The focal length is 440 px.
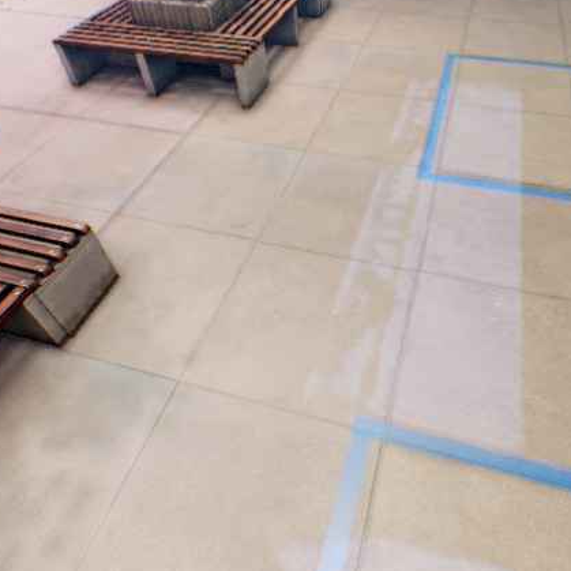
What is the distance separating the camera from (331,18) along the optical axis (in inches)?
297

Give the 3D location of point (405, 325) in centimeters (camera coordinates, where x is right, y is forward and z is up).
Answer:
(95, 333, -31)

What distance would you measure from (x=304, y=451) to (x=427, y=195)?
2.82 m

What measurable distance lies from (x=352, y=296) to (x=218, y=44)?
397 cm

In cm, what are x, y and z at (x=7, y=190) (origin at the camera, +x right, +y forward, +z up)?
(-290, 492, 101)

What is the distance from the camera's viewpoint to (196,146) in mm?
5201

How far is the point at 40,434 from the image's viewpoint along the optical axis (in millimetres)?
3075

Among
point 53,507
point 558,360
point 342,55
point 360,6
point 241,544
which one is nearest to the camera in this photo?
point 241,544

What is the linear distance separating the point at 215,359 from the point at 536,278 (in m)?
2.70

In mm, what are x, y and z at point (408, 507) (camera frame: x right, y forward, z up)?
(731, 2511, -1308)

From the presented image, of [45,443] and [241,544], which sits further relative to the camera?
[45,443]

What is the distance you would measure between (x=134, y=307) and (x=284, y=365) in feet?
4.52

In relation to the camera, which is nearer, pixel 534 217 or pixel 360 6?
pixel 534 217

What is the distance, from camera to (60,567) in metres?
2.54

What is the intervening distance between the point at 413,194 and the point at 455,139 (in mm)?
1169

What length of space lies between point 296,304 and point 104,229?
210 cm

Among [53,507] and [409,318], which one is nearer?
[53,507]

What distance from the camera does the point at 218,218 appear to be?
14.2ft

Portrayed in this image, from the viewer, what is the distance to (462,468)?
2612mm

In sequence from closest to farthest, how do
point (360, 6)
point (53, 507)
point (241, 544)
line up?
point (241, 544) → point (53, 507) → point (360, 6)

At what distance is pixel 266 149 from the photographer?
506 centimetres

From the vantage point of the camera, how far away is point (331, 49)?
6709mm

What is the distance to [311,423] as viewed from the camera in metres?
2.91
